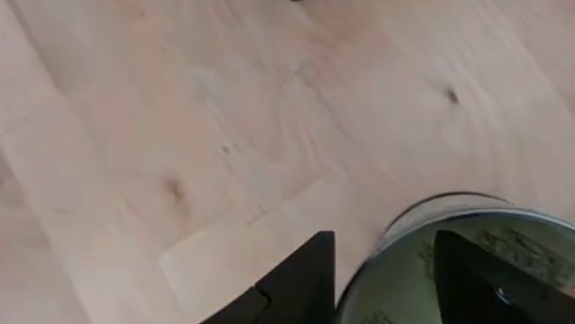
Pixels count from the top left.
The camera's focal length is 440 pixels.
Please identify which of the spot at pixel <186, 306> and the spot at pixel <460, 63> is nearest the camera. spot at pixel <460, 63>
Looking at this photo, what's the depth of the spot at pixel <445, 114> (inches)? Digits only. 6.8
what is distance of the spot at pixel <570, 114> to the camera
Report lengths in inches. Digits only. 6.2
What is the distance between the camera and the spot at pixel <217, 86> (inches)? Digits only. 8.2
Find the real distance, not the image one, between the spot at pixel <284, 84> and the spot at pixel <217, 86>. Report lengths in inches. Digits only. 1.3
If I'm looking through this camera, how far away is the spot at pixel <284, 84> (inches)? Digits only. 7.8
Depth of the spot at pixel <250, 3> from the viewer (inches)? Digits only. 8.0
